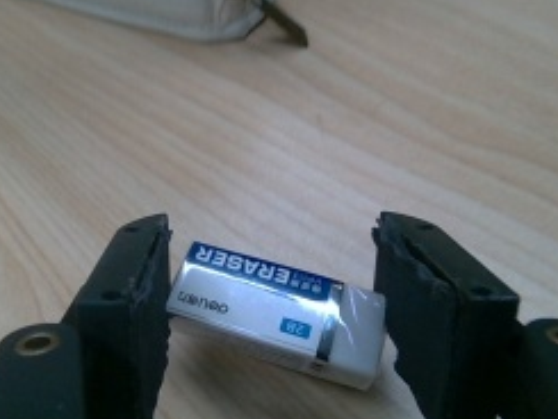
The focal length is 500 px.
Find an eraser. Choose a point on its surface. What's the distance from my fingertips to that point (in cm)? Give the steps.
Where the fingertips would meet: at (272, 244), depth ≈ 11.2 cm
Eraser: at (276, 310), depth ≈ 8.4 cm
Forward = object depth − fingertip depth = 8.4 − 11.2 = -2.8 cm
Right of the fingertips ≈ -0.2 cm
Down from the fingertips ≈ 1.0 cm
Total distance = √(forward² + right² + down²) = √((-2.8)² + (-0.2)² + 1.0²) = 3.0 cm
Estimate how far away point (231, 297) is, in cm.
8.6
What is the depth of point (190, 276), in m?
0.09
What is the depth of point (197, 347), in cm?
11.6
